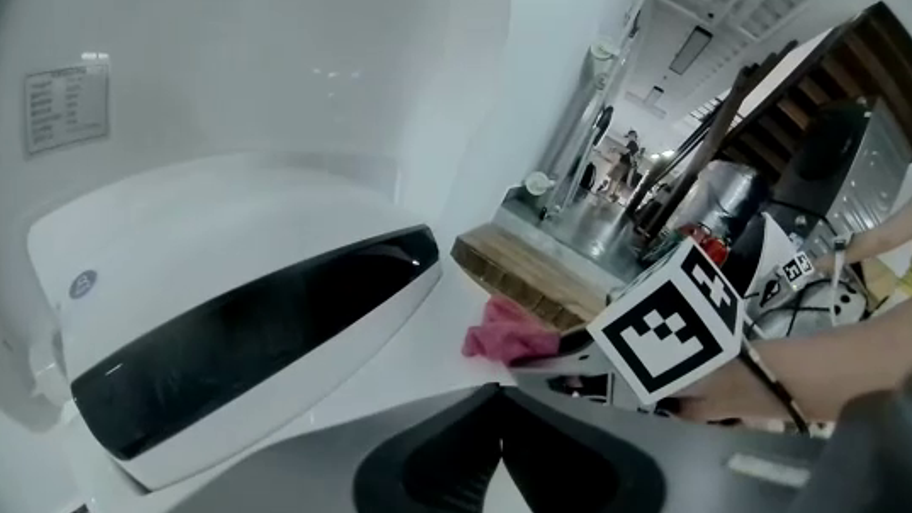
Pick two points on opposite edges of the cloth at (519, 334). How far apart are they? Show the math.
True span ~ 8.6 cm
Edges: (476, 324), (560, 344)
Apparent span = sqrt((560 - 476)**2 + (344 - 324)**2) = 86 px
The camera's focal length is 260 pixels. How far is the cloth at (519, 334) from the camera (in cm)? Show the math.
Distance = focal length * true span / apparent span = 260 * 8.6 / 86 = 26.0 cm
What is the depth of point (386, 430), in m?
0.062
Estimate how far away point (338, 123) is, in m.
0.186
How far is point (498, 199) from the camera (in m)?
1.236
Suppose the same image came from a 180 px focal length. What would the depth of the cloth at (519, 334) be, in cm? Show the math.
Distance = focal length * true span / apparent span = 180 * 8.6 / 86 = 18.0 cm
